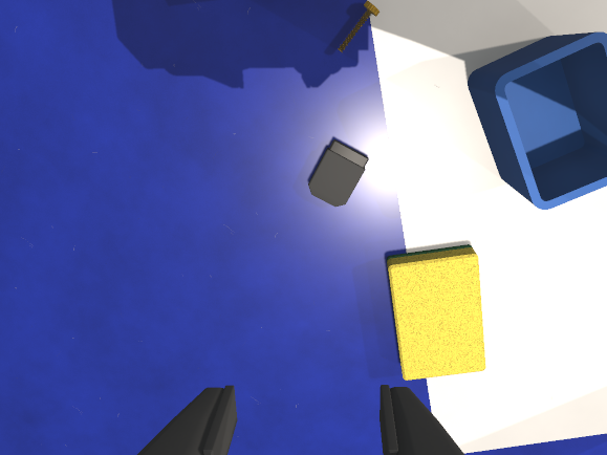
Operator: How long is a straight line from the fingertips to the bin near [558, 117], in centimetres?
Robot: Around 33.9 cm
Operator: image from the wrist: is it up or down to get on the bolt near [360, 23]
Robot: Up
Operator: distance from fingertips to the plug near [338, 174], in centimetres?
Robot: Around 28.1 cm
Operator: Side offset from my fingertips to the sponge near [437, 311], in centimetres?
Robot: Right: 8.9 cm
